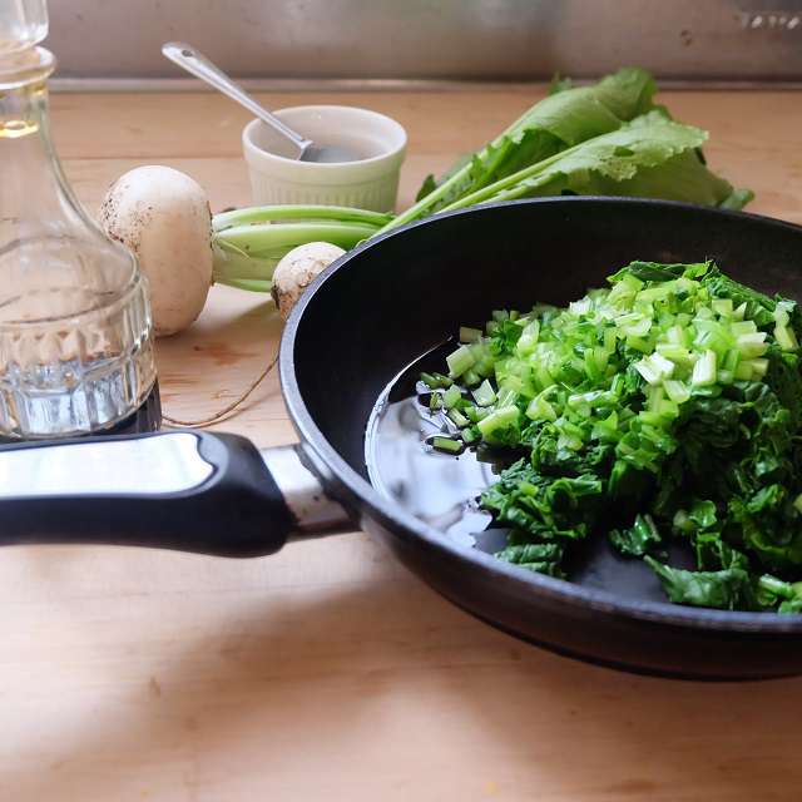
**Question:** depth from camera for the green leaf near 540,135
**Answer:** 64 cm

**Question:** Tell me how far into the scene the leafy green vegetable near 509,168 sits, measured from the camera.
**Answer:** 65 cm

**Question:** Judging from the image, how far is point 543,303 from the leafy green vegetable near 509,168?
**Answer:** 8 cm

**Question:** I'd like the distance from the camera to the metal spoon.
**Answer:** 70 cm

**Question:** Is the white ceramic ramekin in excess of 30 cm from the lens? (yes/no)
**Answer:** Yes

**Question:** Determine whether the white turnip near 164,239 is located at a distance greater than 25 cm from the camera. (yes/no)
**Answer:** Yes

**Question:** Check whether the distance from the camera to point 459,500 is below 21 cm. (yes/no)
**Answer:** No

